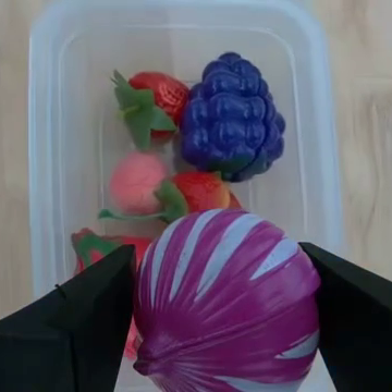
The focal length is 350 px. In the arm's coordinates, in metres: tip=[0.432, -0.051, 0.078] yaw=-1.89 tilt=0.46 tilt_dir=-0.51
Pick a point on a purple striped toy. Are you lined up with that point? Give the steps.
Purple striped toy: at (225, 293)
Going straight down, the gripper lands at: (215, 258)
Gap right in the picture ≈ -0.003 m
Gap up in the picture ≈ -0.005 m
Picture right, in the arm's axes = (cos(yaw), sin(yaw)) = (cos(-1.89), sin(-1.89)) = (-0.314, -0.949)
Picture up, in the arm's axes = (-sin(yaw), cos(yaw)) = (0.949, -0.314)
Move = gap right × picture right + gap up × picture up = -0.003 × (-0.314, -0.949) + (-0.005) × (0.949, -0.314) = (-0.004, 0.004) m
New position = tip + move = (0.432, -0.051) + (-0.004, 0.004) = (0.428, -0.047) m
Length of the move = √((-0.004)² + 0.004²) = 0.006 m
Lined up (within 0.02 m)? 0.006 < 0.02, so yes
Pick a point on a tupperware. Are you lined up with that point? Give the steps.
Tupperware: at (45, 130)
Going straight down, the gripper lands at: (215, 258)
Gap right in the picture ≈ -0.076 m
Gap up in the picture ≈ 0.061 m
Picture right, in the arm's axes = (cos(yaw), sin(yaw)) = (cos(-1.89), sin(-1.89)) = (-0.314, -0.949)
Picture up, in the arm's axes = (-sin(yaw), cos(yaw)) = (0.949, -0.314)
Move = gap right × picture right + gap up × picture up = -0.076 × (-0.314, -0.949) + 0.061 × (0.949, -0.314) = (0.082, 0.053) m
New position = tip + move = (0.432, -0.051) + (0.082, 0.053) = (0.514, 0.002) m
Length of the move = √(0.082² + 0.053²) = 0.098 m
Lined up (within 0.02 m)? 0.098 ≥ 0.02, so no
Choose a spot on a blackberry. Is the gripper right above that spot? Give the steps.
Blackberry: at (231, 116)
Going straight down, the gripper lands at: (215, 258)
Gap right in the picture ≈ 0.014 m
Gap up in the picture ≈ 0.057 m
Picture right, in the arm's axes = (cos(yaw), sin(yaw)) = (cos(-1.89), sin(-1.89)) = (-0.314, -0.949)
Picture up, in the arm's axes = (-sin(yaw), cos(yaw)) = (0.949, -0.314)
Move = gap right × picture right + gap up × picture up = 0.014 × (-0.314, -0.949) + 0.057 × (0.949, -0.314) = (0.050, -0.031) m
New position = tip + move = (0.432, -0.051) + (0.050, -0.031) = (0.482, -0.082) m
Length of the move = √(0.050² + (-0.031)²) = 0.059 m
Lined up (within 0.02 m)? 0.059 ≥ 0.02, so no
